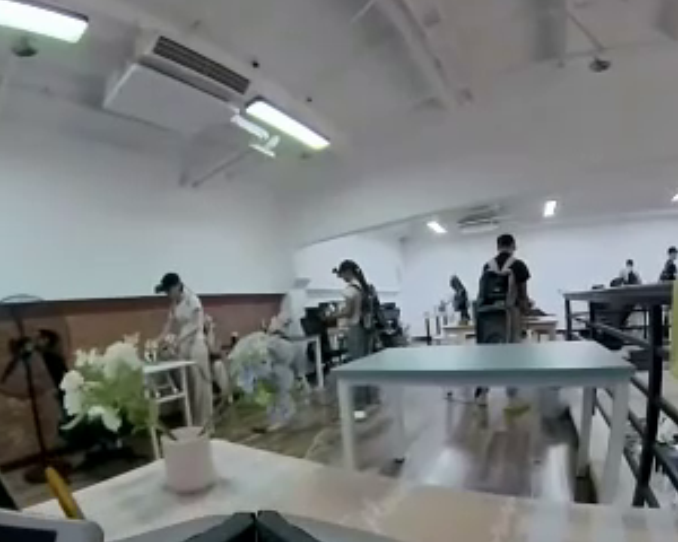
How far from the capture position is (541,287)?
13.113 ft

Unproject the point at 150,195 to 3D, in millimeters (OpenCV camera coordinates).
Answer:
(-1401, -634, 2378)

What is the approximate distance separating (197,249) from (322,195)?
140.4 cm

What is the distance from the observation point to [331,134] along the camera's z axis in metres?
3.008

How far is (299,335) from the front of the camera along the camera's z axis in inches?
139.74

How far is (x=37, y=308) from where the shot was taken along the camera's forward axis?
1.398 m

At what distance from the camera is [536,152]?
2640mm

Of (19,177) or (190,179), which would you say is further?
(190,179)

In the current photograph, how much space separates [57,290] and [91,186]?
0.770 metres

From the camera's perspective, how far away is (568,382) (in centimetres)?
82.0

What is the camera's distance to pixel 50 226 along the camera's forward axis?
5.530 feet

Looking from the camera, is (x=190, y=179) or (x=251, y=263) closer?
(x=190, y=179)

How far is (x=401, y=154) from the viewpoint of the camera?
3.146m

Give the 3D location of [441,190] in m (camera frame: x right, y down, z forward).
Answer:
(0.877, -0.690, 3.004)

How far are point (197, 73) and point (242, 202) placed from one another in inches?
69.37

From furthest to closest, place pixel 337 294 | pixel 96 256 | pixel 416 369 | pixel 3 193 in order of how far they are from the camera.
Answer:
pixel 337 294 → pixel 96 256 → pixel 3 193 → pixel 416 369

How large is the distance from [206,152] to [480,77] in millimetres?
2352

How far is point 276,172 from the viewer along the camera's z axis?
370.0 centimetres

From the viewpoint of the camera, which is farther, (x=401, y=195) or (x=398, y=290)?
(x=398, y=290)

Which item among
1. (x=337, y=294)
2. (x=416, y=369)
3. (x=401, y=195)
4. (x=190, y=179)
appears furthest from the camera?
(x=337, y=294)

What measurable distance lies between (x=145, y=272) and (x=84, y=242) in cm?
49.6

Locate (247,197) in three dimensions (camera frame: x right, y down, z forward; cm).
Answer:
(-87.3, -74.3, 331.4)

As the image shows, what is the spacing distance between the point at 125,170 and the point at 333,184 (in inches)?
75.89
